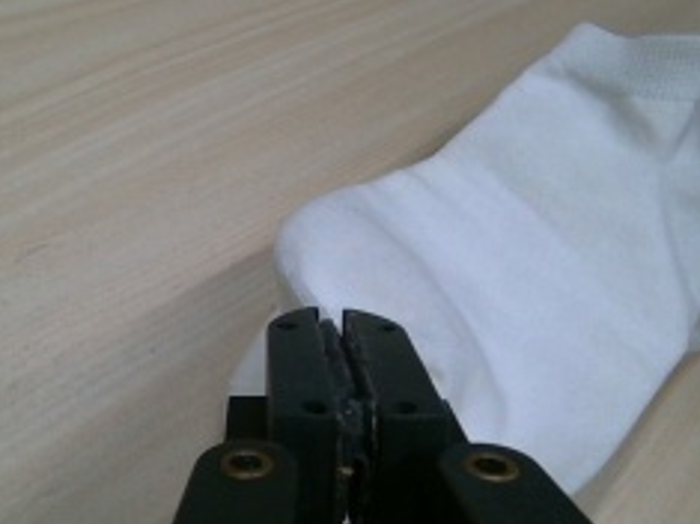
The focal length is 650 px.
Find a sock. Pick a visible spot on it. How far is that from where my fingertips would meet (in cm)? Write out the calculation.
Where the fingertips would meet: pixel (332, 376), depth ≈ 11.4 cm
Sock: pixel (558, 251), depth ≈ 16.4 cm
Ahead = object depth - fingertip depth = 16.4 - 11.4 = 5.0 cm
Right of the fingertips ≈ 6.2 cm
Down from the fingertips ≈ -2.8 cm
Total distance = √(ahead² + right² + down²) = √(5.0² + 6.2² + (-2.8)²) = 8.4 cm
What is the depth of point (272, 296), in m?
0.17
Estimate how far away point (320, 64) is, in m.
0.23
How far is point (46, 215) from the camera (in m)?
0.17
